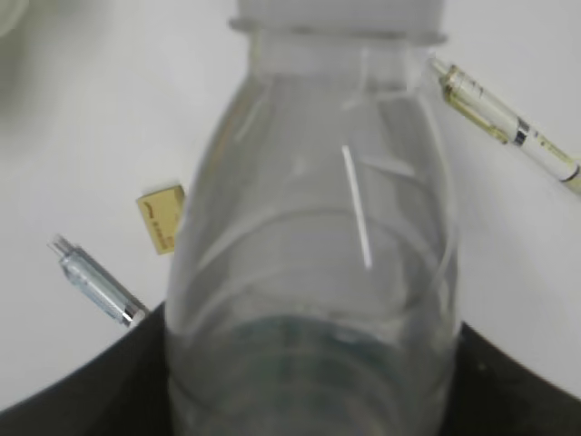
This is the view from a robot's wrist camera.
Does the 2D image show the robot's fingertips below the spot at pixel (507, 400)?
No.
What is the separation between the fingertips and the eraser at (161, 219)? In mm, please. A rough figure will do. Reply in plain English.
It measures 141 mm.
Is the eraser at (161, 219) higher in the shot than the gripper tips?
Yes.
